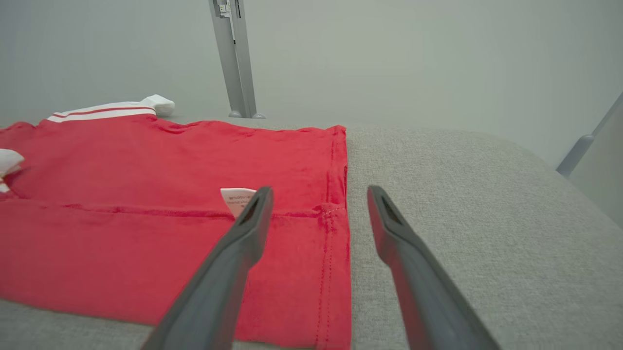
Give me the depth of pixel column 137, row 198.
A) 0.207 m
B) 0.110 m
A)
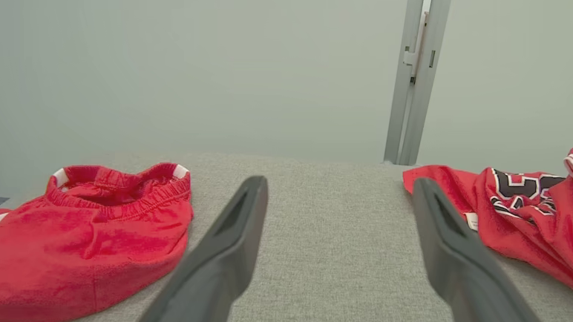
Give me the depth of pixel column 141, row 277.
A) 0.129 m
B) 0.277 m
B)
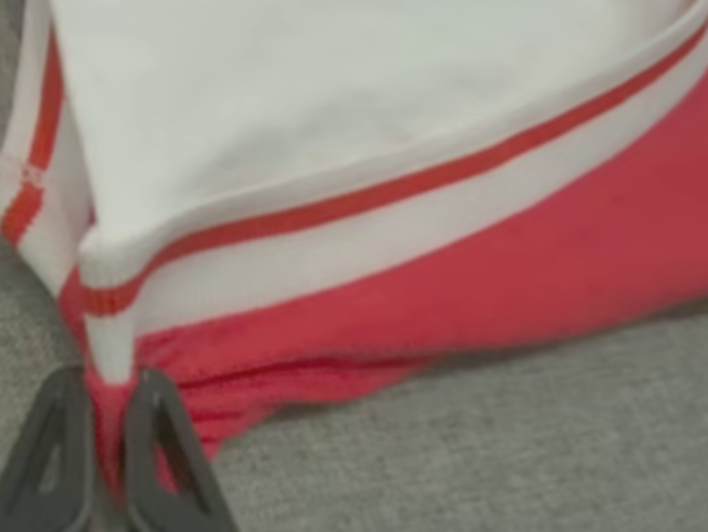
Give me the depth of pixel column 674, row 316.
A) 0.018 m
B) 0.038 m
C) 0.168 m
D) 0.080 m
C)
